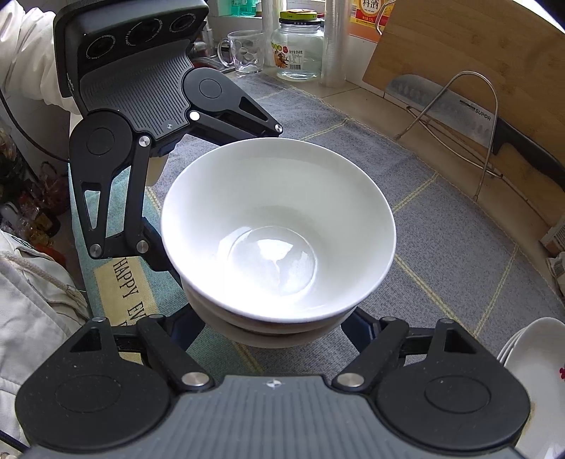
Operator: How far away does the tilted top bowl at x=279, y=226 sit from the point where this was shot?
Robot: About 145 millimeters
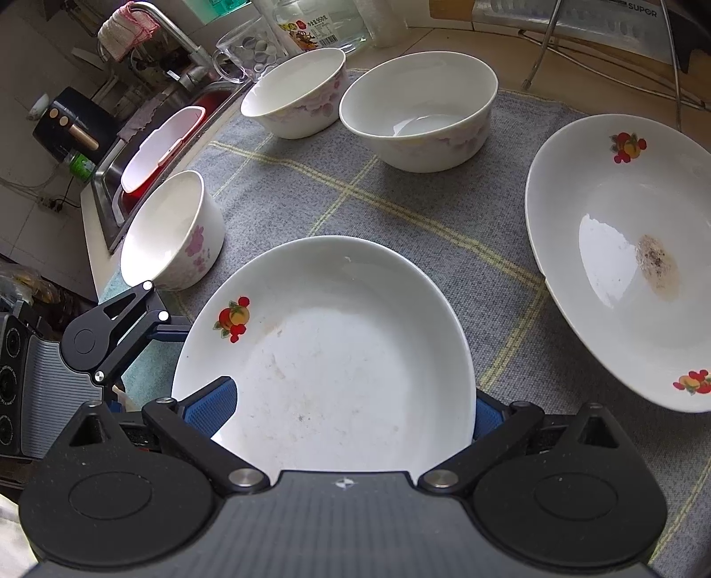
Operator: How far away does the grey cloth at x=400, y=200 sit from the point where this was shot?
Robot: About 211 millimeters
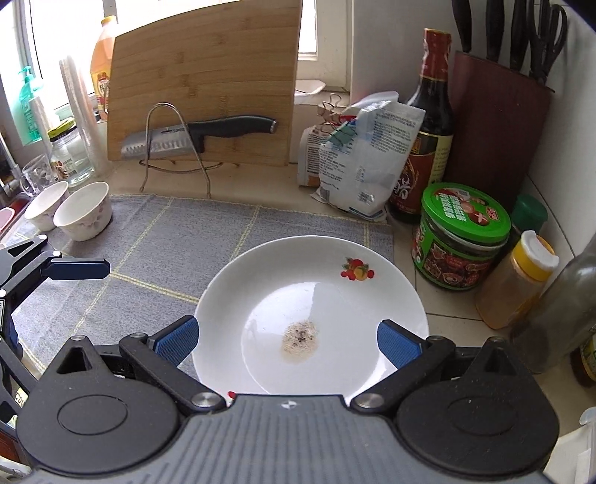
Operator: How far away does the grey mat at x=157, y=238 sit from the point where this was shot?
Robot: About 339 millimeters
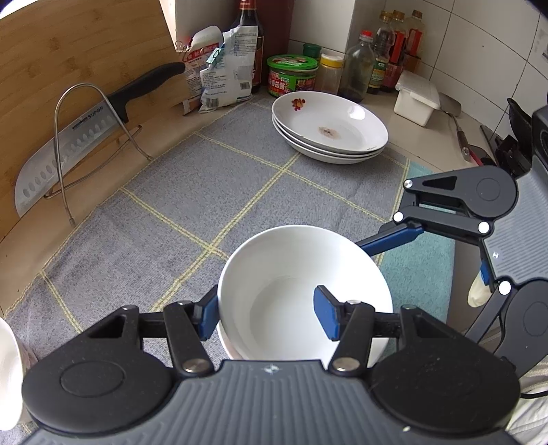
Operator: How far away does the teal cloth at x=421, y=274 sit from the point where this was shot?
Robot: About 251 millimeters
